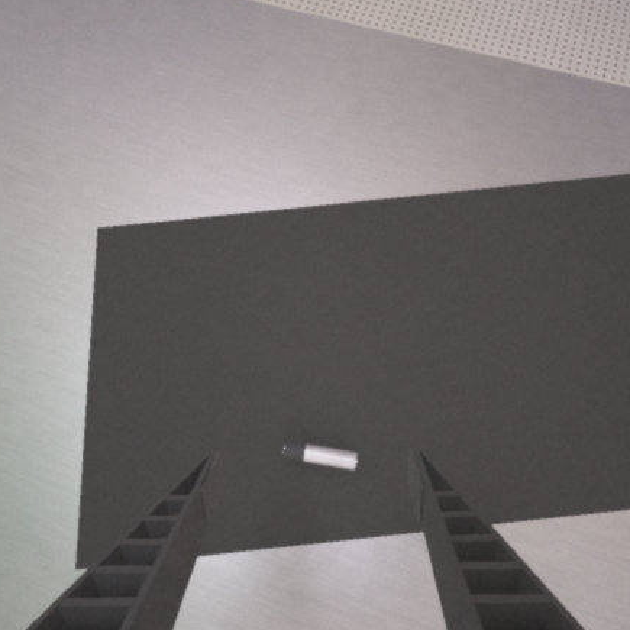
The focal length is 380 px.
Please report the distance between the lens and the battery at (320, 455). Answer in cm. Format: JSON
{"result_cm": 22.3}
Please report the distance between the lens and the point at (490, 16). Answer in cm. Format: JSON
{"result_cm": 131.1}
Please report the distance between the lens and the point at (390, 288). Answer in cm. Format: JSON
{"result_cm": 26.8}
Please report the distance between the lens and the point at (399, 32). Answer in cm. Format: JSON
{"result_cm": 130.8}
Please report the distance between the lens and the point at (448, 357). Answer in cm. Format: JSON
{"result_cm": 25.0}
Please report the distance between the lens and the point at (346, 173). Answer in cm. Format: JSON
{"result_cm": 30.4}
